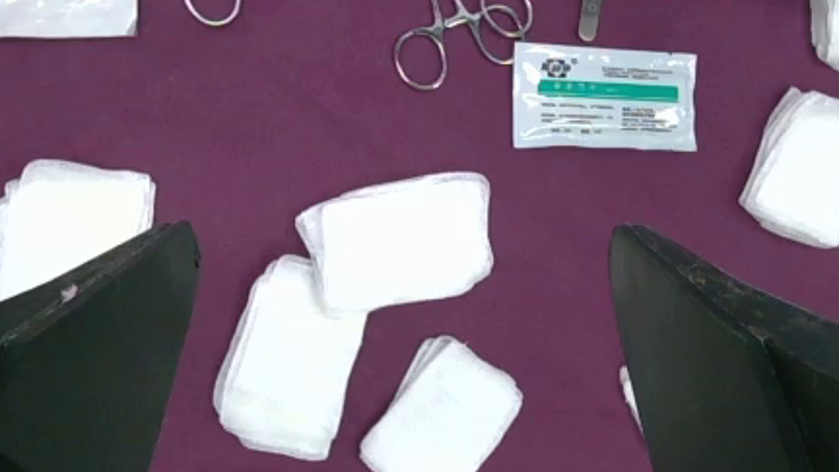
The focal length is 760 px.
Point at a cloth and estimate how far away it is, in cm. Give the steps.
Location: (397, 241)
Edges: (312, 258), (487, 228)
Size in the image = √((487 - 312)² + (258 - 228)²) = 178 px
Physical size ≈ 7.7 cm
Distance = focal length × physical size / size in the image = 760 × 7.7 / 178 = 32.9 cm
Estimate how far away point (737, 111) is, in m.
0.378
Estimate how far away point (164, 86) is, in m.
0.317
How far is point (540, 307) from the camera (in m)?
0.352
